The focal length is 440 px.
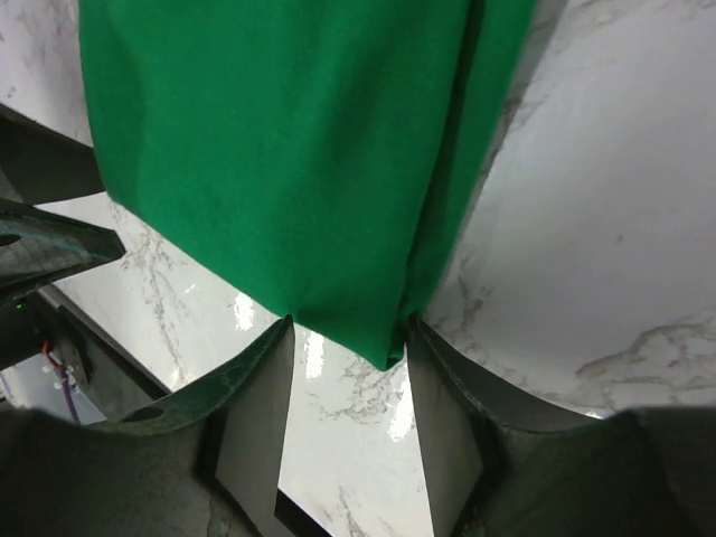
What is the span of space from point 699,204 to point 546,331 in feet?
0.158

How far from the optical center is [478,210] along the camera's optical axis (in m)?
0.121

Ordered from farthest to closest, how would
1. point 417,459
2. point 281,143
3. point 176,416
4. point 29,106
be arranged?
point 29,106
point 417,459
point 281,143
point 176,416

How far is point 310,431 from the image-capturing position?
22.3 cm

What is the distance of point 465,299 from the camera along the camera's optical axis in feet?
0.441

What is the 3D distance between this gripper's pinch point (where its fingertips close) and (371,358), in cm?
1.2

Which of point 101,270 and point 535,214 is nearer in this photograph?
point 535,214

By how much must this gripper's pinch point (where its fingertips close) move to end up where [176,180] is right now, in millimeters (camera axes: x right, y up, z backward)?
(-65, 54, -13)

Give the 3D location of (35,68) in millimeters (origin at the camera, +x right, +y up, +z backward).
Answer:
(-189, 119, -256)

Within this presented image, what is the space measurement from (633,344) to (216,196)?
13.4 cm

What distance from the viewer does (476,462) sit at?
6.8cm

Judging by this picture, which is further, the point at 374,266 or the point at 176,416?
the point at 374,266

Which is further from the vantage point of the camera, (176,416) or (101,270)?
(101,270)

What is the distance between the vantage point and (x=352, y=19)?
100mm

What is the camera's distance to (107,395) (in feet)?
1.386

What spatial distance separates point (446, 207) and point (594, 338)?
0.171 feet

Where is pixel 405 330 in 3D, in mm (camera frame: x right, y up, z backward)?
(16, -20, -142)

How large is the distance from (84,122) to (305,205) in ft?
0.630

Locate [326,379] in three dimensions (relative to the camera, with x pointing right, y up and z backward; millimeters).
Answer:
(-13, -49, -196)

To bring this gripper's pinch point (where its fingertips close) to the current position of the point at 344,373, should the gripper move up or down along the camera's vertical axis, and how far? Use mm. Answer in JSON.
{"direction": "down", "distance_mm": 23}

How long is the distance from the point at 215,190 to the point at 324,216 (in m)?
0.049

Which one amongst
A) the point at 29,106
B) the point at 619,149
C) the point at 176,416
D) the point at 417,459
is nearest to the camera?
the point at 176,416

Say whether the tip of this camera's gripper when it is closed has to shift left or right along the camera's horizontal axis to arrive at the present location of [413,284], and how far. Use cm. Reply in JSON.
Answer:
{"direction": "right", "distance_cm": 1.9}

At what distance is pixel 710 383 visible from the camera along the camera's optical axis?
0.334ft

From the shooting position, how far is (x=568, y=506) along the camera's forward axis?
0.046 m

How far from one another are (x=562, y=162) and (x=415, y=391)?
0.258 ft

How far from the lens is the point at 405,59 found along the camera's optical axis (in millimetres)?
100
